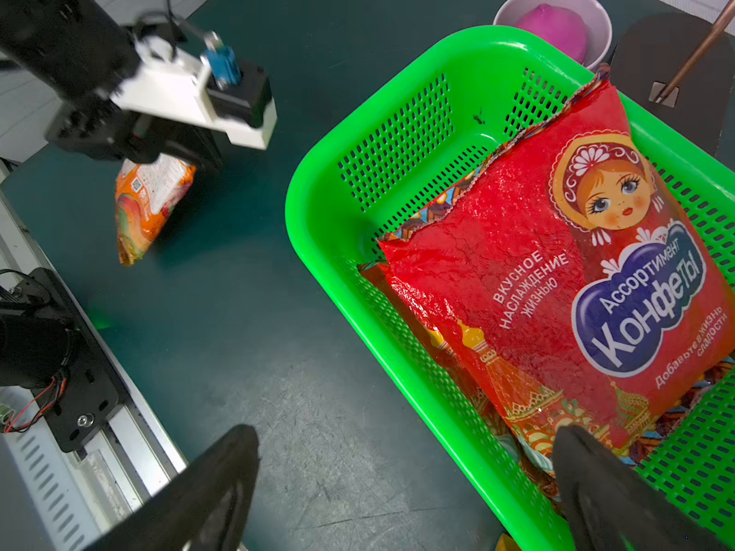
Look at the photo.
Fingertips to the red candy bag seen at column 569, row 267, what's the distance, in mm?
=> 180 mm
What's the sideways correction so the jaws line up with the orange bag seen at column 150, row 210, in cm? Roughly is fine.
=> left: 26 cm
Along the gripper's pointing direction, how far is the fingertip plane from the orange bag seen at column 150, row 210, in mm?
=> 250 mm
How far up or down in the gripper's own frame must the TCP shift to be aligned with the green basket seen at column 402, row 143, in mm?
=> up: 55 mm
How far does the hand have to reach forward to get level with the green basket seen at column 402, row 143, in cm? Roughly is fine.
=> 26 cm
